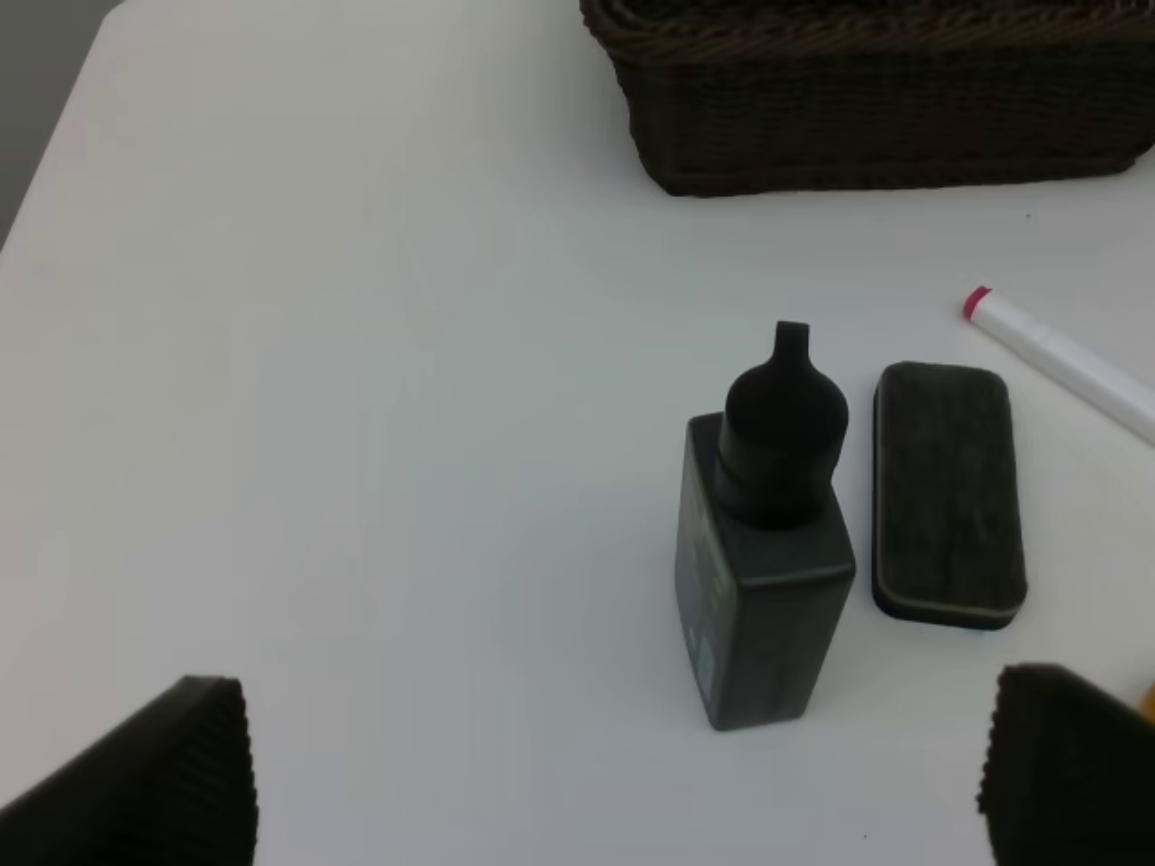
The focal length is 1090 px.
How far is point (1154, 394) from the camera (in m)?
0.442
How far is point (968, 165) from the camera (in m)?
0.521
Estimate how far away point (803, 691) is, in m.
0.359
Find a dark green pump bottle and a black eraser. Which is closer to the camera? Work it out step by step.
Dark green pump bottle: pixel (767, 543), depth ~ 30.0 cm
Black eraser: pixel (948, 493), depth ~ 40.8 cm
Compare the depths: 30.0 < 40.8
Closer: dark green pump bottle
